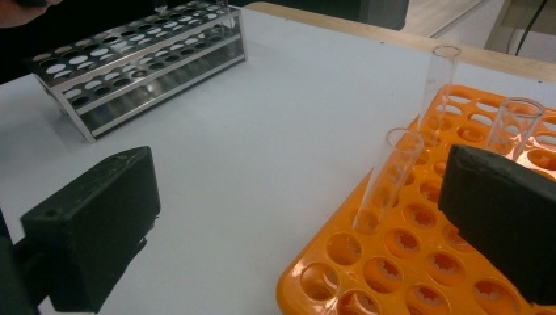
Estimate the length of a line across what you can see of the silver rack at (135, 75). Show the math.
Actual size: about 24.1 cm
Edges: (56, 101), (243, 35)
Apparent size = sqrt((243 - 56)^2 + (101 - 35)^2) = 198 px
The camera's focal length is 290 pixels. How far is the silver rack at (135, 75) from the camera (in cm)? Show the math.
Depth = focal length * actual size / apparent size = 290 * 24.1 / 198 = 35.3 cm
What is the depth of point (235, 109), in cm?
34.3
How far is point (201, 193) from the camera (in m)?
0.25
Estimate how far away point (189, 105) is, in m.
0.36
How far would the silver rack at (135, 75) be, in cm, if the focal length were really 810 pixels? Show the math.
Depth = focal length * actual size / apparent size = 810 * 24.1 / 198 = 98.6 cm
